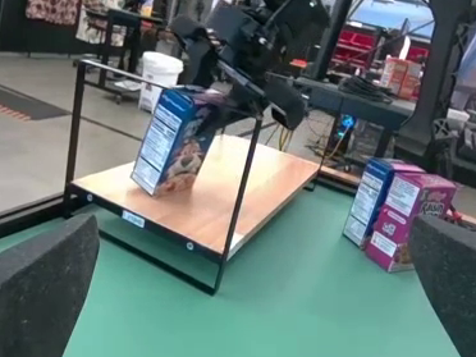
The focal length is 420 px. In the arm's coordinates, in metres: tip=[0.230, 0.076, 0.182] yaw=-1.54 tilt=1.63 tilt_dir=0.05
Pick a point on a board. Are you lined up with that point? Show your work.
Board: at (215, 202)
Where the gripper would land if lowered straight down: below the picture
Gap right in the picture ≈ 0.015 m
Gap up in the picture ≈ 0.346 m
Picture right, in the arm's axes = (cos(yaw), sin(yaw)) = (cos(-1.54), sin(-1.54)) = (0.031, -1.000)
Picture up, in the arm's axes = (-sin(yaw), cos(yaw)) = (1.000, 0.031)
Move = gap right × picture right + gap up × picture up = 0.015 × (0.031, -1.000) + 0.346 × (1.000, 0.031) = (0.346, -0.004) m
Goal = tip + move = (0.230, 0.076) + (0.346, -0.004) = (0.576, 0.072) m
Distance to move = √(0.346² + (-0.004)²) = 0.346 m
Lined up (within 0.02 m)? 0.346 ≥ 0.02, so no
